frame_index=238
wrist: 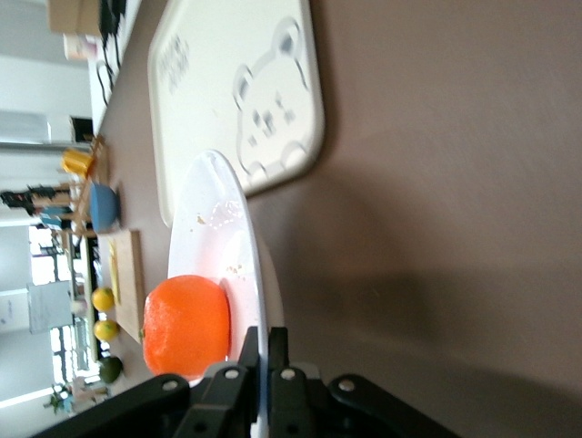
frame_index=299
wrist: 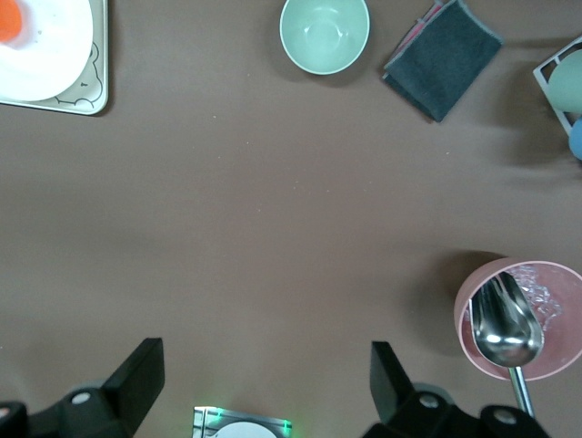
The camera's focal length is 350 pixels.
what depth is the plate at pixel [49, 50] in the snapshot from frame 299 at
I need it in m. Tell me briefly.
Maybe 0.542 m.

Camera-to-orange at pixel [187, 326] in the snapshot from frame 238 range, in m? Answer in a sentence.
Its depth is about 0.234 m.

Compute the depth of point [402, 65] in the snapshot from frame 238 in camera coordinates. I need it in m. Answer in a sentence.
The camera is 0.174 m from point [402, 65] in the snapshot from frame 238.

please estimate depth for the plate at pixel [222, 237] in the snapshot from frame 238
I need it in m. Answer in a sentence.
It's roughly 0.269 m from the lens.

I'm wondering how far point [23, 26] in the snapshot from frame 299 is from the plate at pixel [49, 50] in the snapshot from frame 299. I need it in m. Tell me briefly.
approx 0.046 m

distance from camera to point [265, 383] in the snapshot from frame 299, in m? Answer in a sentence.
It's 0.673 m away.

